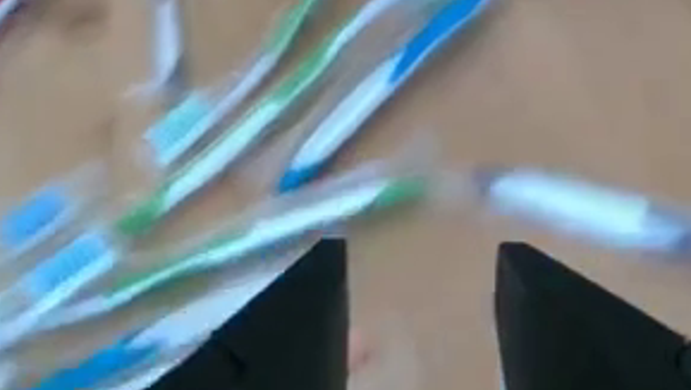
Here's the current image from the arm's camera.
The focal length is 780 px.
Is the point at x=233, y=360 more remote from the camera than the point at x=37, y=348? Yes or no?
no

Need depth of the point at x=204, y=221 from the camera. Reply in plain English.
The scene depth at the point at x=204, y=221 is 29.1 cm.

From this vantage point, how far off is the point at x=65, y=106? Reply in plain English.
Seen from the camera, the point at x=65, y=106 lies at a depth of 35.5 cm.

